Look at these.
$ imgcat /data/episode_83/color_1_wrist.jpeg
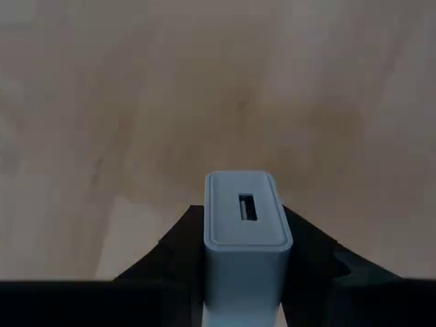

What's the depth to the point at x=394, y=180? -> 12.3 cm
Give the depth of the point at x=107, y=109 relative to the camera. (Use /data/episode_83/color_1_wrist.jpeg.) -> 11.3 cm
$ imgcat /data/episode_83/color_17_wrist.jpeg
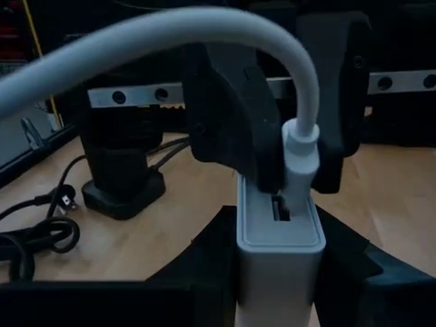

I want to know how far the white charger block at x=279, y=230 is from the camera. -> 7.7 cm
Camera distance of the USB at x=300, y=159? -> 7.4 cm
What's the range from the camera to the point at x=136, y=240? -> 30.9 cm
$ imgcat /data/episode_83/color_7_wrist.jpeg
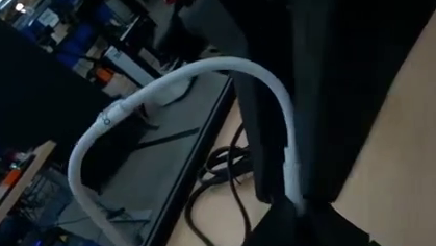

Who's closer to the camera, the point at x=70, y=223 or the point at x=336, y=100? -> the point at x=336, y=100
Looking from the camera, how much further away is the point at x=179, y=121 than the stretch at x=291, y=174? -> 293.6 cm
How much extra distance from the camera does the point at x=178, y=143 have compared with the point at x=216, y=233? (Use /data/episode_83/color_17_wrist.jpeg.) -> 41.2 cm
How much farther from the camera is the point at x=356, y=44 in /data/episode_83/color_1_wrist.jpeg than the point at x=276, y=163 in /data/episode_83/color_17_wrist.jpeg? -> 2.8 cm
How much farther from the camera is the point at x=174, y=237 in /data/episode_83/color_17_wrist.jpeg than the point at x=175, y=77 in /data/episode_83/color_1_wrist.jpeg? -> 20.0 cm
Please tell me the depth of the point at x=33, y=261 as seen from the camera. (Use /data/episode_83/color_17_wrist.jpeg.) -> 26.8 cm
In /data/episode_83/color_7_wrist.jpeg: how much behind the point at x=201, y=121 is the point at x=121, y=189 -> 41.6 cm
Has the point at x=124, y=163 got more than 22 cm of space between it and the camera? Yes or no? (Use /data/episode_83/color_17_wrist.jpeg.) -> yes
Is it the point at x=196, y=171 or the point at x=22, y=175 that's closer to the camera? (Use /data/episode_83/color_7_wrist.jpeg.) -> the point at x=196, y=171
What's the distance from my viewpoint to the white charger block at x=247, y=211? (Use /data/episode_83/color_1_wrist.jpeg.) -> 9.4 cm
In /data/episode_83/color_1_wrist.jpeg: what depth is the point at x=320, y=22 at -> 10.8 cm
